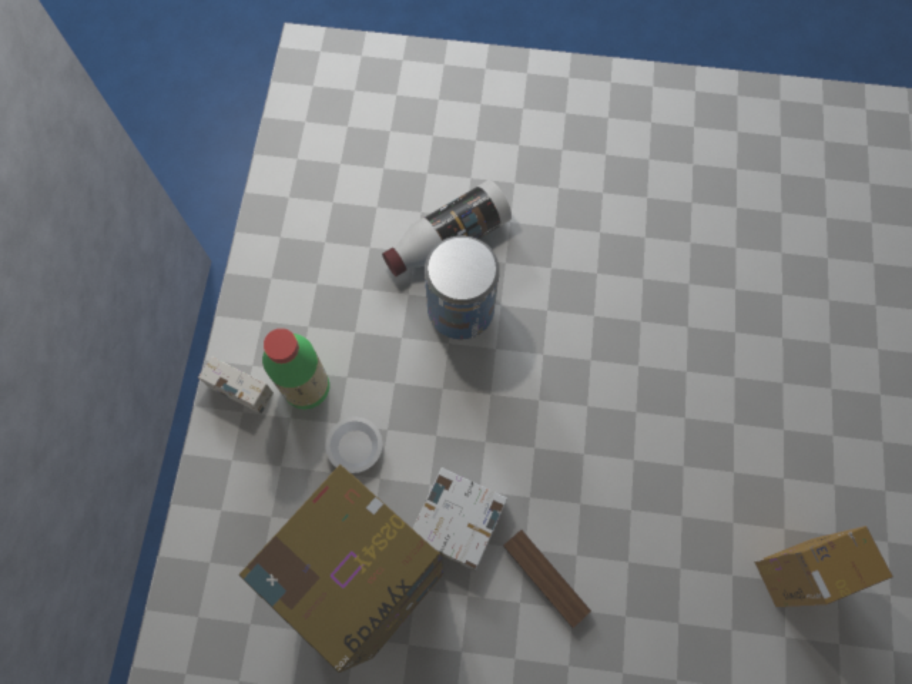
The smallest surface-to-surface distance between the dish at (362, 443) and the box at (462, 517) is 63 millimetres.
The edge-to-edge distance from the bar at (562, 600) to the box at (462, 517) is 15 millimetres.
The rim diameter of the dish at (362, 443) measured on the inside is 49 millimetres.
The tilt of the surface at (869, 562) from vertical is 90°.
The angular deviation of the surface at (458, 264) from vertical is 90°.
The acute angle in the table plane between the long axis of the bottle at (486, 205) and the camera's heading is 56°.
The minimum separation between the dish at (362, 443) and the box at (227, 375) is 77 millimetres.
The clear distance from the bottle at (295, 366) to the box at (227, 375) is 9 millimetres.
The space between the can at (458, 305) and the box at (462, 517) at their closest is 145 millimetres.
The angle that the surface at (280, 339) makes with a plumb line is 90°.
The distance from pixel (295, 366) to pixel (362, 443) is 132 millimetres.
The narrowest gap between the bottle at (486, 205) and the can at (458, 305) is 15 millimetres.
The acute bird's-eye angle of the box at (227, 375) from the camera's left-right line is 26°.
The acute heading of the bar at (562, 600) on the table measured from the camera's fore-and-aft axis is 41°.
